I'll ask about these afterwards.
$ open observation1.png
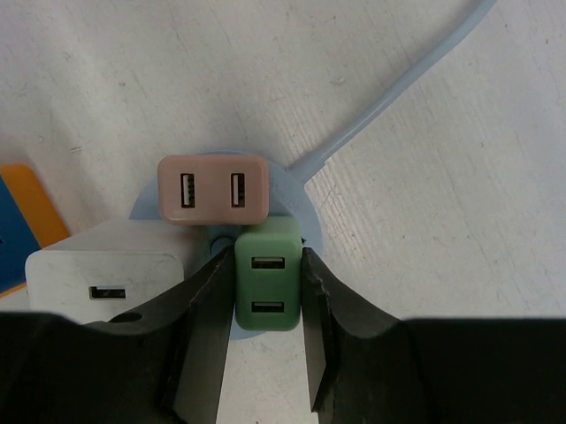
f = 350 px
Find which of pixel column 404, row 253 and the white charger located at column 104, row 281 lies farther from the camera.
pixel column 404, row 253
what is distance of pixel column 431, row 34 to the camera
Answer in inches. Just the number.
7.5
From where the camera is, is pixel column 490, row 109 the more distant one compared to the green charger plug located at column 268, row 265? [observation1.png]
Yes.
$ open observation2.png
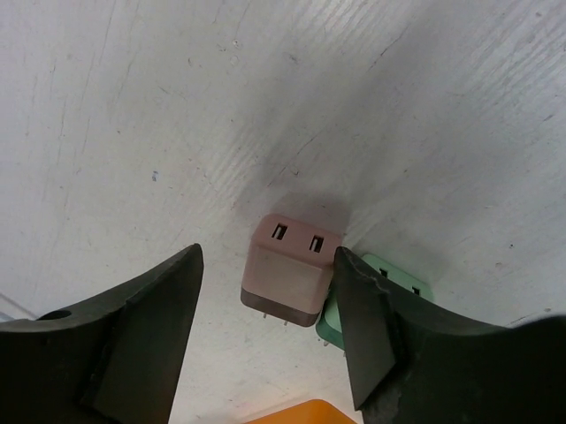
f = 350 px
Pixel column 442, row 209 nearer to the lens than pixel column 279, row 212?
Yes.
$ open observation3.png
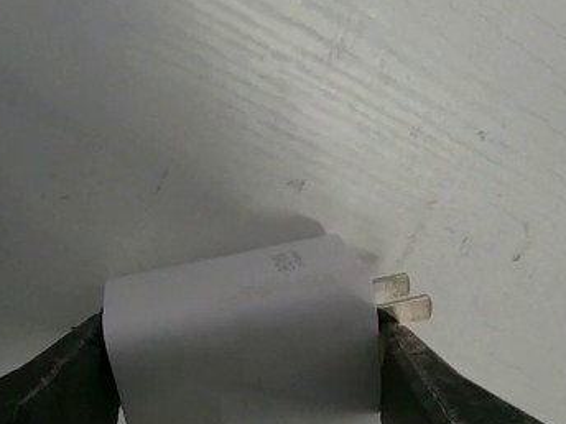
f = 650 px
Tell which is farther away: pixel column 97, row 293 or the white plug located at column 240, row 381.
pixel column 97, row 293
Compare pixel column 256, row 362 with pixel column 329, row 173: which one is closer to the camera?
pixel column 256, row 362
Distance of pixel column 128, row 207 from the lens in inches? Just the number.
5.8
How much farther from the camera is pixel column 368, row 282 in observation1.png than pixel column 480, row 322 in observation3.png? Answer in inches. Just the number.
1.2
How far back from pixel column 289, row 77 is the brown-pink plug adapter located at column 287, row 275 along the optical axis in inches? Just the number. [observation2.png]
0.9
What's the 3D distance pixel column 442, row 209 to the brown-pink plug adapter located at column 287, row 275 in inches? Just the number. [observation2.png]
2.8
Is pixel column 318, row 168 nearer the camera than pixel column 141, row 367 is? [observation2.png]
No.
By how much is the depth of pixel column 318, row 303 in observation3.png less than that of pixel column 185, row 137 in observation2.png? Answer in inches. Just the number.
1.4
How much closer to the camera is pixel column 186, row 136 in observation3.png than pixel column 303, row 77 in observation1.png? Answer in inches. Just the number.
1.8
